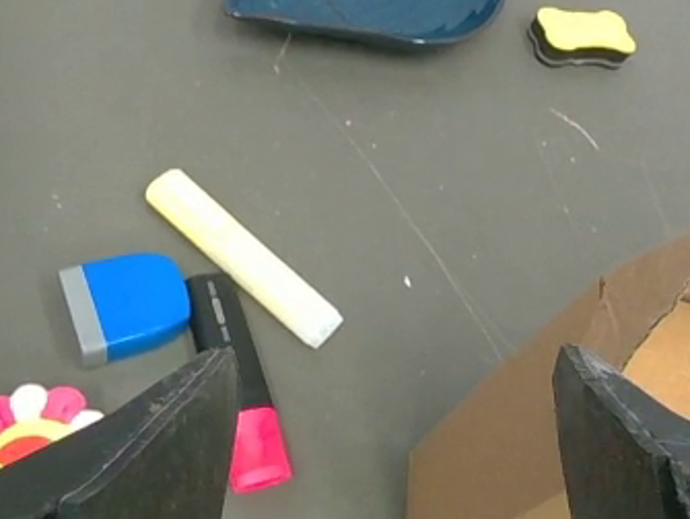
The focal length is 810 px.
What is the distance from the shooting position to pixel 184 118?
1.471ft

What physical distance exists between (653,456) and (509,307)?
0.357 meters

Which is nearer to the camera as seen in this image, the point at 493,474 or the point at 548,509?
the point at 548,509

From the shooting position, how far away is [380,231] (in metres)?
0.445

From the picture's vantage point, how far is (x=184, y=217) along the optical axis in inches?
15.87

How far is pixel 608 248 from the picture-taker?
0.483 metres

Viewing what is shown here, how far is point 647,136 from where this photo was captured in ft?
1.773

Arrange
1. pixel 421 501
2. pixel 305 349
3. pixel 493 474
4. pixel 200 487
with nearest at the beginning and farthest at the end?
1. pixel 200 487
2. pixel 493 474
3. pixel 421 501
4. pixel 305 349

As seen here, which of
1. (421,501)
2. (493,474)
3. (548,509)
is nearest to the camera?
(548,509)

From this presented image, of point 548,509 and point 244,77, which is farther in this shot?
point 244,77

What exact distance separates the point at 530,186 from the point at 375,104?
107 mm

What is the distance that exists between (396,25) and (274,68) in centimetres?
8.8

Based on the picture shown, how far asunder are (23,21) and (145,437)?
16.21 inches

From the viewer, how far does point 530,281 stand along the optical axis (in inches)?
17.94

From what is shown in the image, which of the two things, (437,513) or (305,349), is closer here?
(437,513)

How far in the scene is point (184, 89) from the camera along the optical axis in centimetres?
45.8

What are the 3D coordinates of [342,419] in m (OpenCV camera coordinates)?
(-0.001, 0.077, 0.387)

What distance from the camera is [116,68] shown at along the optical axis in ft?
1.487

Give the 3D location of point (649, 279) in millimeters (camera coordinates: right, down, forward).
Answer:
(79, 5, 205)

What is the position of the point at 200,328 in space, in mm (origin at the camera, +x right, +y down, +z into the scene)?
(-67, 32, 380)

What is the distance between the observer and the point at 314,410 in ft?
1.264

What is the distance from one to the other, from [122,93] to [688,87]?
398mm

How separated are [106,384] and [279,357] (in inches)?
3.18
